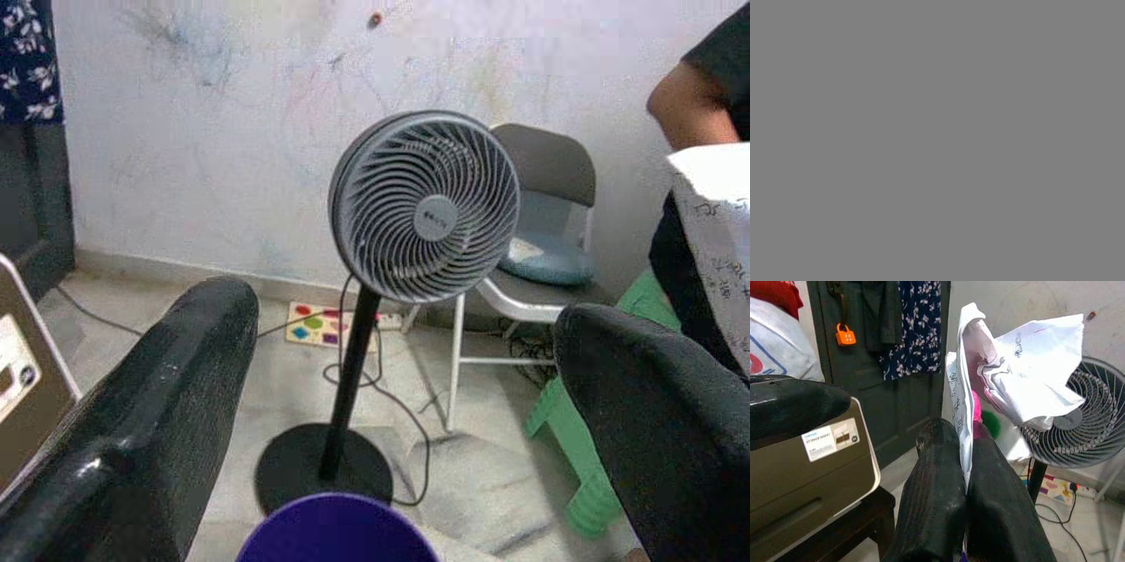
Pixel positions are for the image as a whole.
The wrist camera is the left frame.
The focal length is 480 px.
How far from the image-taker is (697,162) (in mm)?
163

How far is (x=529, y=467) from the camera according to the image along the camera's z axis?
1.157 metres

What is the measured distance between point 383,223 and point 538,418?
829 mm

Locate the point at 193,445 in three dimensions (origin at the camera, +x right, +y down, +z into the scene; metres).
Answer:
(-0.026, 0.024, 0.068)

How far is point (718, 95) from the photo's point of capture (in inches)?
29.84

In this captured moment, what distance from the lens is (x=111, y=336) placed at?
46.21 inches

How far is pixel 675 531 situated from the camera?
0.066 m

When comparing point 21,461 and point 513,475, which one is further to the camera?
point 513,475

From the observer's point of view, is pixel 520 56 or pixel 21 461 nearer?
pixel 21 461

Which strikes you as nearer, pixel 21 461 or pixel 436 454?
pixel 21 461

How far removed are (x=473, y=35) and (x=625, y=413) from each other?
1321mm

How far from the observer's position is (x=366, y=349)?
0.836m

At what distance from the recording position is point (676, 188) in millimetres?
167

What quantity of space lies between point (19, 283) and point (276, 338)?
1.028 metres

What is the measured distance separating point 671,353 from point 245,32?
4.224 feet

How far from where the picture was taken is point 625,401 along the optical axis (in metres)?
0.078

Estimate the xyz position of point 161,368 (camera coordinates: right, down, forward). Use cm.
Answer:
(-2.9, 1.2, 6.4)
